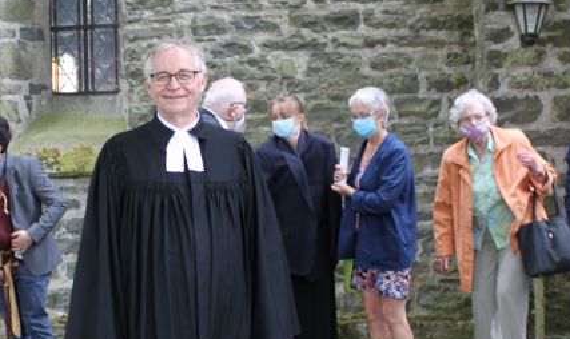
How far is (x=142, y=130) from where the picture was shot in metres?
3.83

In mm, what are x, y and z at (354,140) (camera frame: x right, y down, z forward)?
(583, -240, 9151)

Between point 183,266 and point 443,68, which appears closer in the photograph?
point 183,266

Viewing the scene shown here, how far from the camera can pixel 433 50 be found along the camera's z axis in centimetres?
910

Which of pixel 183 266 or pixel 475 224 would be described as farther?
pixel 475 224

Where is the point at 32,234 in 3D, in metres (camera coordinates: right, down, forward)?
(-1.63, 0.41, 6.77)

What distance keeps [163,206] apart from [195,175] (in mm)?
158

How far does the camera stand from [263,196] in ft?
12.6

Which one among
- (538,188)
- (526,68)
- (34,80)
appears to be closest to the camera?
(538,188)

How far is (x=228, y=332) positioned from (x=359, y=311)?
552 cm

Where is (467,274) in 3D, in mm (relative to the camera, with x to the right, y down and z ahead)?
(1124, 649, 6686)

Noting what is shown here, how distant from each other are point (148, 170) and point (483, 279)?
141 inches

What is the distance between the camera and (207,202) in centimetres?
371

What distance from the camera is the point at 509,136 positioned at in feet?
22.0

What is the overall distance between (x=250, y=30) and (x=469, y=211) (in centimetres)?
325

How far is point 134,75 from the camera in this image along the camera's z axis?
927cm

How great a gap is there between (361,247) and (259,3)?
10.8 feet

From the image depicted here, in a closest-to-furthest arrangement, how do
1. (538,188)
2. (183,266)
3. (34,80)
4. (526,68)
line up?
(183,266)
(538,188)
(526,68)
(34,80)

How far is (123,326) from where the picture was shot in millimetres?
3662

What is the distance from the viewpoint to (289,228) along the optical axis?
6.51 metres

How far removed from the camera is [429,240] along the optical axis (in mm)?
9083

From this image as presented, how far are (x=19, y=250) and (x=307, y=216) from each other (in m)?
1.87

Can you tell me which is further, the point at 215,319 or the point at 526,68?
the point at 526,68
